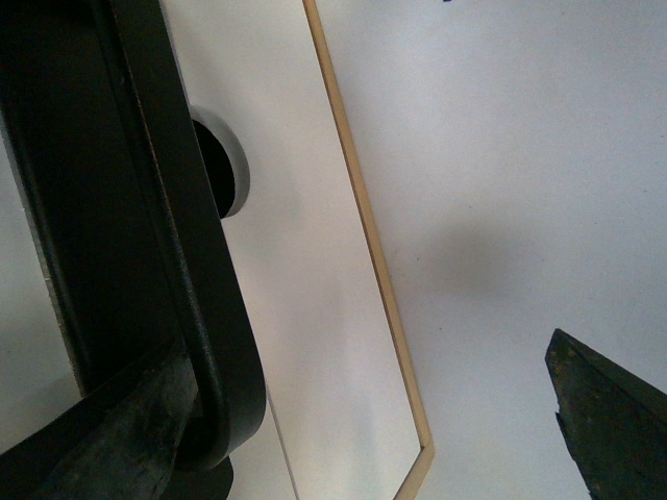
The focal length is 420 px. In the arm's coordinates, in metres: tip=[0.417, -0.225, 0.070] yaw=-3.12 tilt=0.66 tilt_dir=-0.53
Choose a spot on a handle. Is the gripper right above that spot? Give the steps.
Handle: at (182, 230)
Going straight down, the gripper lands at: (496, 251)
Offset right in the picture: about -0.029 m
Offset up in the picture: about 0.026 m
Picture right, in the arm's axes = (cos(yaw), sin(yaw)) = (cos(-3.12), sin(-3.12)) = (-1.000, -0.022)
Picture up, in the arm's axes = (-sin(yaw), cos(yaw)) = (0.022, -1.000)
Move = offset right * picture right + offset up * picture up = -0.029 * (-1.000, -0.022) + 0.026 * (0.022, -1.000) = (0.030, -0.025) m
Goal = tip + move = (0.417, -0.225) + (0.030, -0.025) = (0.447, -0.250) m
Distance to move = sqrt(0.030^2 + (-0.025)^2) = 0.039 m
Lined up (within 0.02 m)? 0.039 >= 0.02, so no
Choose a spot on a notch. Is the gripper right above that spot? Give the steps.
Notch: at (232, 166)
Going straight down, the gripper lands at: (496, 251)
Offset right in the picture: about -0.077 m
Offset up in the picture: about 0.040 m
Picture right, in the arm's axes = (cos(yaw), sin(yaw)) = (cos(-3.12), sin(-3.12)) = (-1.000, -0.022)
Picture up, in the arm's axes = (-sin(yaw), cos(yaw)) = (0.022, -1.000)
Move = offset right * picture right + offset up * picture up = -0.077 * (-1.000, -0.022) + 0.040 * (0.022, -1.000) = (0.078, -0.038) m
Goal = tip + move = (0.417, -0.225) + (0.078, -0.038) = (0.495, -0.263) m
Distance to move = sqrt(0.078^2 + (-0.038)^2) = 0.087 m
Lined up (within 0.02 m)? 0.087 >= 0.02, so no
